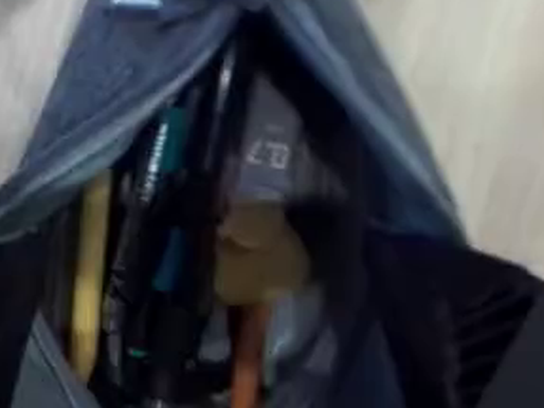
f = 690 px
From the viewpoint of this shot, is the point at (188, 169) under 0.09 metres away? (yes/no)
no
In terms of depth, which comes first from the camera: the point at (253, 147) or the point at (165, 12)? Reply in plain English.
The point at (165, 12) is in front.
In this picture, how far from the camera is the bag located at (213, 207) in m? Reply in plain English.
Looks like 0.235 metres.
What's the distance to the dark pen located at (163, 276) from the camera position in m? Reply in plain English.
Its depth is about 0.237 metres.
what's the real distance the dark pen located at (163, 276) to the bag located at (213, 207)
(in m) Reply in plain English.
roughly 0.029 metres
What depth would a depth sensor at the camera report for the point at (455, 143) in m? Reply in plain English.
0.293 metres from the camera.
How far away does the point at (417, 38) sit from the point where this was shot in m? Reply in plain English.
Estimated at 0.288 metres.
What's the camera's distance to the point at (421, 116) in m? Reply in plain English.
0.290 metres, roughly.
